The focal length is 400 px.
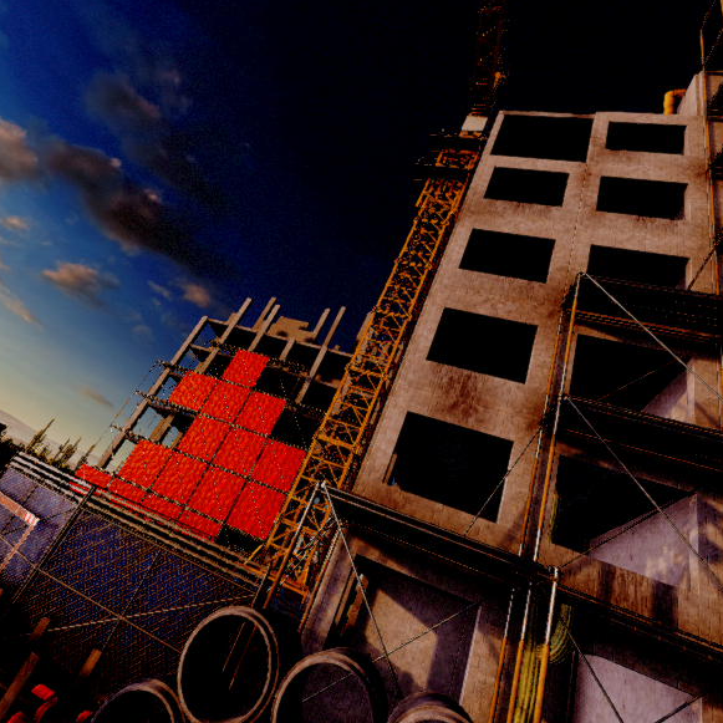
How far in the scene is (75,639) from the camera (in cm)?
609

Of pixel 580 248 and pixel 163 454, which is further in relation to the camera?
pixel 163 454

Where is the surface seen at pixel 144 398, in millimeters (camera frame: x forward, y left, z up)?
(41833, 23279, -4022)

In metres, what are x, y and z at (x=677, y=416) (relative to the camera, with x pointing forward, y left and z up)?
(12.07, -9.33, -1.63)

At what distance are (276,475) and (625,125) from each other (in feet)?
103

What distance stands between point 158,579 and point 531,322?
11.6 meters

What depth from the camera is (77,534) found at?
7.03 metres

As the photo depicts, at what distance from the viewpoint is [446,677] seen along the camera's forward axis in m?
14.1

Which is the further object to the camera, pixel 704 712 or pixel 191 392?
pixel 191 392

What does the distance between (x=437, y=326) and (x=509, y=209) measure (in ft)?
20.6

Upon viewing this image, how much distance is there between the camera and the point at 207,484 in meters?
33.7

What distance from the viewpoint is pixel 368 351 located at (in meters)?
28.0

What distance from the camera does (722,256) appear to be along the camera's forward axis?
43.2 ft

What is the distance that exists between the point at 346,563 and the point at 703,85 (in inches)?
960

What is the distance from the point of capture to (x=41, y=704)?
4.47m

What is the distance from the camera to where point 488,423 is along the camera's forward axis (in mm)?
10854

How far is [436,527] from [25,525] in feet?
26.2

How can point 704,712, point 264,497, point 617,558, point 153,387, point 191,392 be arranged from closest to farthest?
point 704,712, point 617,558, point 264,497, point 191,392, point 153,387

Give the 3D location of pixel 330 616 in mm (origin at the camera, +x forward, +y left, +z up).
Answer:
(8693, 705, -5704)

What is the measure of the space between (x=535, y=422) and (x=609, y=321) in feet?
13.2

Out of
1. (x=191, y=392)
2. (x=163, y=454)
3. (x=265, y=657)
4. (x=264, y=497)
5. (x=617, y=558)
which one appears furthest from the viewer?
(x=191, y=392)

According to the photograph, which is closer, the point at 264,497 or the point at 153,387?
the point at 264,497

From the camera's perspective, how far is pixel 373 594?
51.7 feet
